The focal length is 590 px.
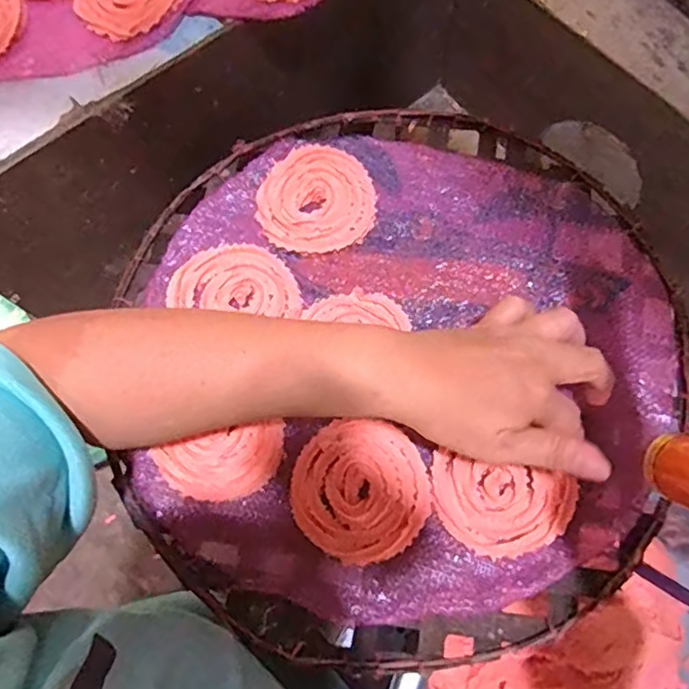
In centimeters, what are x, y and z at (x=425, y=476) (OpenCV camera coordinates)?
(5.0, 8.2, 36.4)

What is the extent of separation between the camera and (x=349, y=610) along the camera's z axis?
0.340 metres

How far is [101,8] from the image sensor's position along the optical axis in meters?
0.453

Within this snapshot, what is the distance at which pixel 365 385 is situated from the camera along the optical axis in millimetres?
298

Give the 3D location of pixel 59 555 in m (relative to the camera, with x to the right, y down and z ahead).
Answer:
(-0.150, 0.111, 0.309)

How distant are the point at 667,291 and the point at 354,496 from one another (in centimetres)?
25.2

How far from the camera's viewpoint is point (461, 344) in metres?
0.320

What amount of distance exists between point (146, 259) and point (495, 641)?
337 mm

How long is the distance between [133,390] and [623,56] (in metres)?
0.592

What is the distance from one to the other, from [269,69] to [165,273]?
8.16 inches

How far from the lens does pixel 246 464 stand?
1.207 ft

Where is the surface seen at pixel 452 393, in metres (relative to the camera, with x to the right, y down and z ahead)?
(0.055, 0.025, 0.301)

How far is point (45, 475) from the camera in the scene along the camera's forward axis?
0.855ft

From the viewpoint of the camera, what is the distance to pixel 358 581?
1.136 feet

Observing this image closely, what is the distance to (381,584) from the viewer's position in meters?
0.345

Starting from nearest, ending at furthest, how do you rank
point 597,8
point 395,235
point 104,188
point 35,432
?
point 35,432
point 395,235
point 104,188
point 597,8

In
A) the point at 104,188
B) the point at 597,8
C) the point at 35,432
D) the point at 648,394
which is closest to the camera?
the point at 35,432

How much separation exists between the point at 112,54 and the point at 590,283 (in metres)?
0.388

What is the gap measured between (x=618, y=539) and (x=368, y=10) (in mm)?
467

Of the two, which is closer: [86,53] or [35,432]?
[35,432]

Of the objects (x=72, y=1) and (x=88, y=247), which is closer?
(x=72, y=1)

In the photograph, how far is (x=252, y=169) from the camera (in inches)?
17.57

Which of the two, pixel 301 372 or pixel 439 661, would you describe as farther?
pixel 439 661
